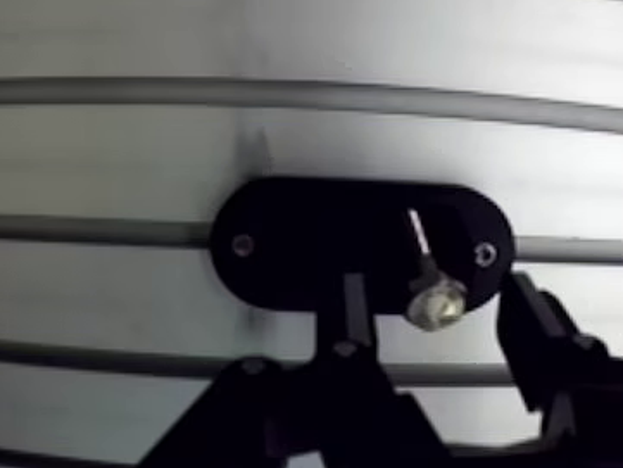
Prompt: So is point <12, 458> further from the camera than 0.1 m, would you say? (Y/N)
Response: Y

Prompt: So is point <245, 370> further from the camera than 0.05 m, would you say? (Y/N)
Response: Y

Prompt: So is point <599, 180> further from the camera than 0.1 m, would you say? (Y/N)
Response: Y

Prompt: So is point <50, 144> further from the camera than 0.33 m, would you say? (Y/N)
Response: N

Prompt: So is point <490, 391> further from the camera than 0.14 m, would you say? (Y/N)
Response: Y

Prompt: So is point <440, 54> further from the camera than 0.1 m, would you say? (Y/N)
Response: Y

